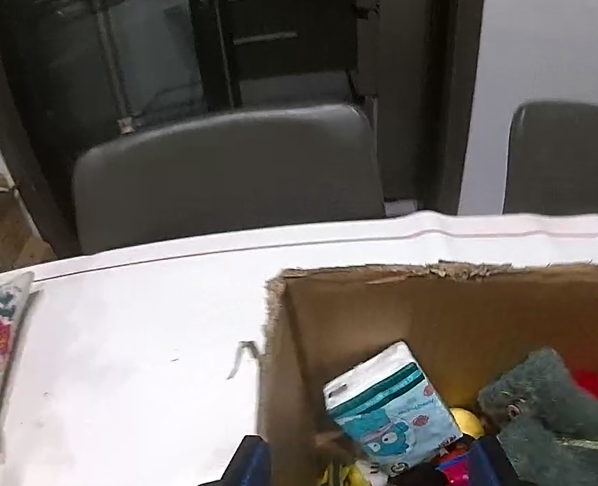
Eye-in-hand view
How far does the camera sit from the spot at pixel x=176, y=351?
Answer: 36.4 centimeters
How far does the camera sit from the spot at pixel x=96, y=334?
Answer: 39.5 centimeters
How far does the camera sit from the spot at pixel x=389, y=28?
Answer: 127.8 centimeters
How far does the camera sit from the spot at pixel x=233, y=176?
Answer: 48.3 centimeters
